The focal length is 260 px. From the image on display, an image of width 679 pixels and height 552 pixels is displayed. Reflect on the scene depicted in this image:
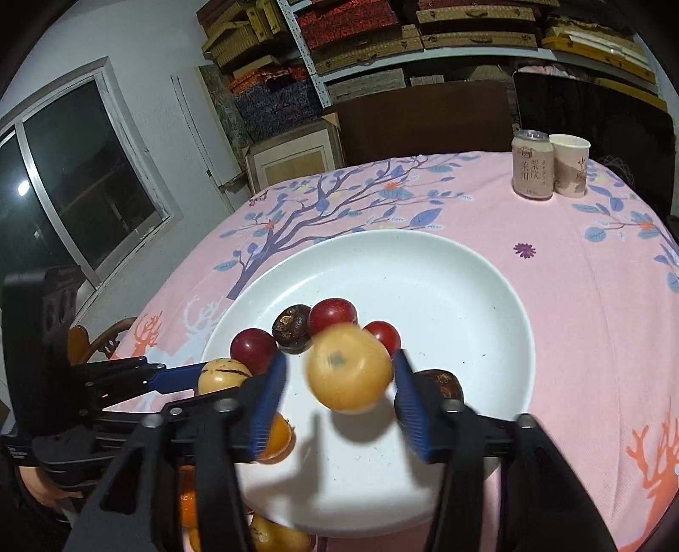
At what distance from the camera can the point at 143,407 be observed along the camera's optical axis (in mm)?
222

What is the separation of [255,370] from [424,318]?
0.139 metres

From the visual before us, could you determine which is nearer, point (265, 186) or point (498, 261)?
point (498, 261)

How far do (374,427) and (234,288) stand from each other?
27.0cm

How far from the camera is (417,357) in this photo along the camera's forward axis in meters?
0.179

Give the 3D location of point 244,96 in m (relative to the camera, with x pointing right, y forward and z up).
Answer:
(-0.610, 1.225, 1.211)

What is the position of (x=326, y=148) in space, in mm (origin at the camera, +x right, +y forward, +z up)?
(-73, 1178, 708)

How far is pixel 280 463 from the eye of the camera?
146 mm

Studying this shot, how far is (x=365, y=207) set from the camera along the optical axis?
1.281ft

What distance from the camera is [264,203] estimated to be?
0.565 m

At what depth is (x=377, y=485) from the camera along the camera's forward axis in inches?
4.75

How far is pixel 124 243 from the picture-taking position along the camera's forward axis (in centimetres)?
97.8

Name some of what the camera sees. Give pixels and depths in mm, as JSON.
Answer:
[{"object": "smooth yellow fruit", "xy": [349, 368], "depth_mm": 103}]

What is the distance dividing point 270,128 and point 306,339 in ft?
5.233

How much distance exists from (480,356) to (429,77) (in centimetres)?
126.8

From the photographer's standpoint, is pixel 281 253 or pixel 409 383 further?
pixel 281 253

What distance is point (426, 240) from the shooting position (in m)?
0.230
